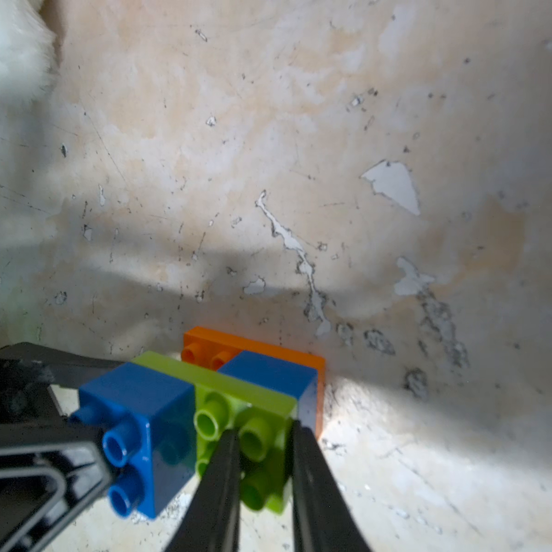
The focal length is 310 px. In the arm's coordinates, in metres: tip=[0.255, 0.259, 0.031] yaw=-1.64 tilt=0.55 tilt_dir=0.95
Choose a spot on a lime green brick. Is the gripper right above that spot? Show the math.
Lime green brick: at (246, 406)
Where the gripper would land: (258, 445)
Offset right in the picture ≈ 0.000 m
Offset up in the picture ≈ 0.016 m
Picture right, in the arm's axes = (cos(yaw), sin(yaw)) = (cos(-1.64), sin(-1.64)) = (-0.069, -0.998)
Picture up, in the arm's axes = (-sin(yaw), cos(yaw)) = (0.998, -0.069)
Move = offset right × picture right + offset up × picture up = 0.000 × (-0.069, -0.998) + 0.016 × (0.998, -0.069) = (0.016, -0.001) m
Target = tip + move = (0.255, 0.259) + (0.016, -0.001) = (0.271, 0.258) m
Distance to move = √(0.016² + (-0.001)²) = 0.016 m
Lined up (within 0.02 m)? 0.016 < 0.02, so yes
